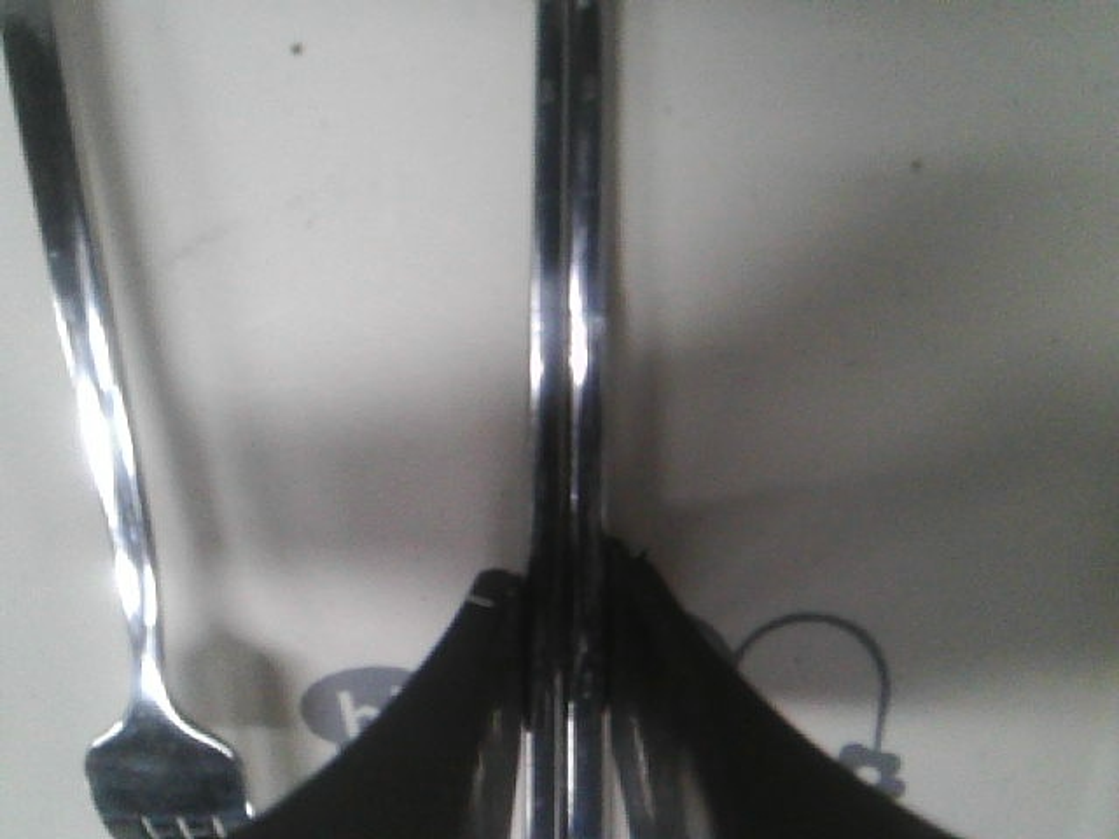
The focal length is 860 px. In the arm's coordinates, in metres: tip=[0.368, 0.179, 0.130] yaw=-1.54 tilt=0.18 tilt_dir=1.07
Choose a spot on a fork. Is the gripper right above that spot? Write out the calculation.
Fork: pixel (165, 778)
Where the gripper would land: (577, 631)
Error right in the image: about -0.059 m
Error up in the image: about -0.021 m
Image right, in the arm's axes = (cos(yaw), sin(yaw)) = (cos(-1.54), sin(-1.54)) = (0.031, -1.000)
Image up, in the arm's axes = (-sin(yaw), cos(yaw)) = (1.000, 0.031)
Move = error right * image right + error up * image up = -0.059 * (0.031, -1.000) + (-0.021) * (1.000, 0.031) = (-0.023, 0.058) m
Target = tip + move = (0.368, 0.179) + (-0.023, 0.058) = (0.345, 0.237) m
Distance to move = sqrt((-0.023)^2 + 0.058^2) = 0.062 m
Lined up (within 0.02 m)? 0.062 >= 0.02, so no
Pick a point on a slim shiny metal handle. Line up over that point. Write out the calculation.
Slim shiny metal handle: pixel (83, 310)
Where the gripper would land: (577, 631)
Error right in the image: about -0.067 m
Error up in the image: about 0.044 m
Image right, in the arm's axes = (cos(yaw), sin(yaw)) = (cos(-1.54), sin(-1.54)) = (0.031, -1.000)
Image up, in the arm's axes = (-sin(yaw), cos(yaw)) = (1.000, 0.031)
Move = error right * image right + error up * image up = -0.067 * (0.031, -1.000) + 0.044 * (1.000, 0.031) = (0.042, 0.068) m
Target = tip + move = (0.368, 0.179) + (0.042, 0.068) = (0.410, 0.247) m
Distance to move = sqrt(0.042^2 + 0.068^2) = 0.080 m
Lined up before moving (within 0.02 m)? 0.080 >= 0.02, so no
